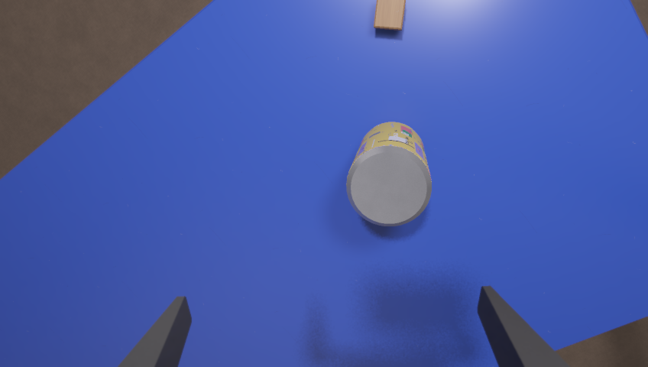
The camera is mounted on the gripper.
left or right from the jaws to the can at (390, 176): right
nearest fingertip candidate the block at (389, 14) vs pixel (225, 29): block at (389, 14)
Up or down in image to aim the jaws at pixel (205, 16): up
